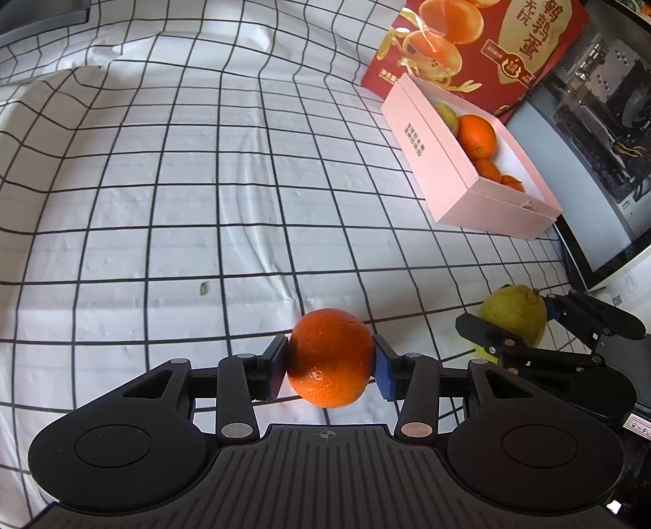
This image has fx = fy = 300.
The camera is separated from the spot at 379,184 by 0.279 metres.
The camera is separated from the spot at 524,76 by 0.316 metres.
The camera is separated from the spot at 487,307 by 0.194 metres.
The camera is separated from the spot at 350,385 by 0.123 metres.
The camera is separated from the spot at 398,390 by 0.100 metres.
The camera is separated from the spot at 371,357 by 0.130 metres.
